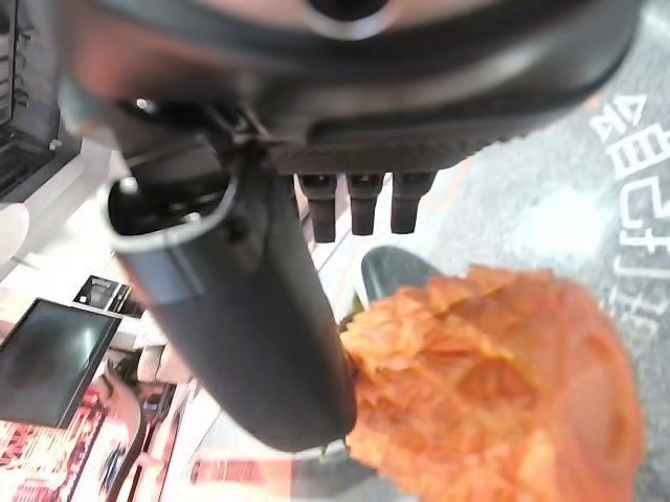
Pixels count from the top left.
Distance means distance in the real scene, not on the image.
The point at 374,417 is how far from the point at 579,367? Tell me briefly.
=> Estimated: 0.075 metres.
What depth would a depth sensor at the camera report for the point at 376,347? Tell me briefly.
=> Approximately 0.118 metres.
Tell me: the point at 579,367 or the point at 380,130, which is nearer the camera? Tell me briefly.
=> Should be the point at 380,130.
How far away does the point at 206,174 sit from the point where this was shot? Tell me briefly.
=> Somewhere near 0.055 metres.
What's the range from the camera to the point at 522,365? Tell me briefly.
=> Looks like 0.101 metres.
